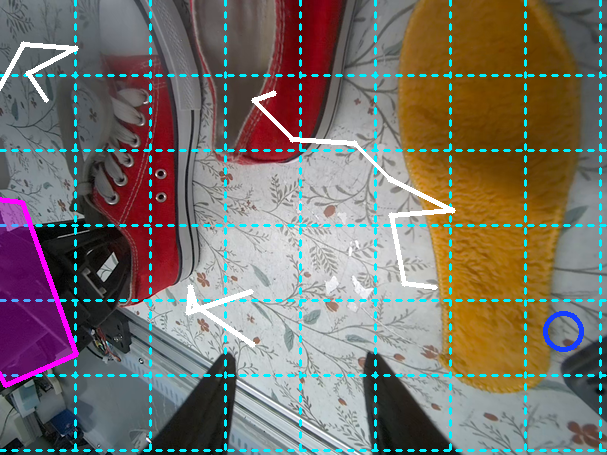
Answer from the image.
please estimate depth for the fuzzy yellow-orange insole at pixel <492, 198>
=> Approximately 6 inches.
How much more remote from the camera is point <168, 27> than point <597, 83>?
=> Approximately 2 inches.
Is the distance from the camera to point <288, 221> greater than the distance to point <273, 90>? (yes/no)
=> Yes.
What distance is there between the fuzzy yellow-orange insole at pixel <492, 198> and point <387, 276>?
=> Approximately 3 inches.
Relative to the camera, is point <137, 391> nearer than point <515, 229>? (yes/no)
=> No.
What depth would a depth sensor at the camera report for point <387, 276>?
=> Approximately 8 inches.
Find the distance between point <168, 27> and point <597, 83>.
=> Approximately 10 inches.
